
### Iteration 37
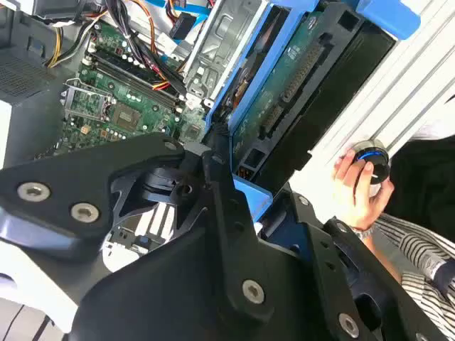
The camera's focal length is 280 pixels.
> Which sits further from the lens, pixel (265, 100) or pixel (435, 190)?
pixel (435, 190)

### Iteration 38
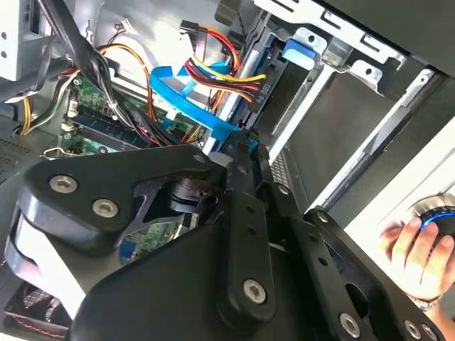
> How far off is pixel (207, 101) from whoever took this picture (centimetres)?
31.3
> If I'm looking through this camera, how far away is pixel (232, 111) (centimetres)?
17.5
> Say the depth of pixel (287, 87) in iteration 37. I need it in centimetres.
11.0
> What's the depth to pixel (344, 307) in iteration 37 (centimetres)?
7.1
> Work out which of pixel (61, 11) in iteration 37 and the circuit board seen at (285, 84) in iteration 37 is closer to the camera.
circuit board seen at (285, 84) in iteration 37
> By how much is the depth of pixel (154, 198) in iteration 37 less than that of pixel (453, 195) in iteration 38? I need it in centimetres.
26.9
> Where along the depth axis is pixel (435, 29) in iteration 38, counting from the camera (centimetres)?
12.2
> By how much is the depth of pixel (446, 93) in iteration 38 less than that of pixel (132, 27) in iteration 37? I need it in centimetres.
27.2
